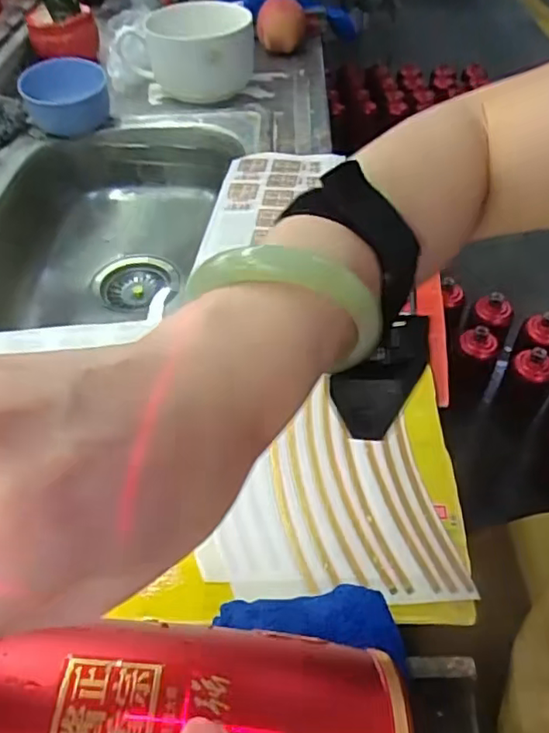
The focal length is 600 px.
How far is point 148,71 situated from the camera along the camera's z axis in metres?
0.88

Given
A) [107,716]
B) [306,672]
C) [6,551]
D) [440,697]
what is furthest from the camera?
[440,697]

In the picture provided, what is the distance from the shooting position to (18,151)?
769mm

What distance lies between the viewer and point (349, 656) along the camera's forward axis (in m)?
0.24

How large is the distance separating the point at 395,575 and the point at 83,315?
18.81 inches

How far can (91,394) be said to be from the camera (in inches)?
5.88

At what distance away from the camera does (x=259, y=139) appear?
0.79 m

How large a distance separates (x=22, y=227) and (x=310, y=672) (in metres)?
0.74

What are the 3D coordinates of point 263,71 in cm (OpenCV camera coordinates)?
(-1.7, -44.8, 93.8)

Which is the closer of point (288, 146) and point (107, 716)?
point (107, 716)

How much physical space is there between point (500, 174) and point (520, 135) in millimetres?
18

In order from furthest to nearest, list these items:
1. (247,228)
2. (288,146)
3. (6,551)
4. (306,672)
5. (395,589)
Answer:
(288,146)
(247,228)
(395,589)
(306,672)
(6,551)

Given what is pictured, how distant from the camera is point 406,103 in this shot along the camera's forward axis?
2292 mm

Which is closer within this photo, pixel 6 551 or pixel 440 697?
pixel 6 551

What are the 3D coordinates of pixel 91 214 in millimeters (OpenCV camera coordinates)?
(-244, -201, 809)

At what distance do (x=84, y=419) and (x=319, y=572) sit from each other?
250 mm

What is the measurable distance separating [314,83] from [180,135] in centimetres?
24.0

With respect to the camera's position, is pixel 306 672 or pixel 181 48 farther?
pixel 181 48

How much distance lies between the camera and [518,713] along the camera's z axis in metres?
0.32

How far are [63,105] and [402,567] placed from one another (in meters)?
0.71

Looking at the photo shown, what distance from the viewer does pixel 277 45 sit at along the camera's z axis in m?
1.06

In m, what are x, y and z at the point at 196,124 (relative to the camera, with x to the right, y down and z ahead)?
(-0.107, -0.330, 0.839)

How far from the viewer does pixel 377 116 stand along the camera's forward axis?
84.59 inches
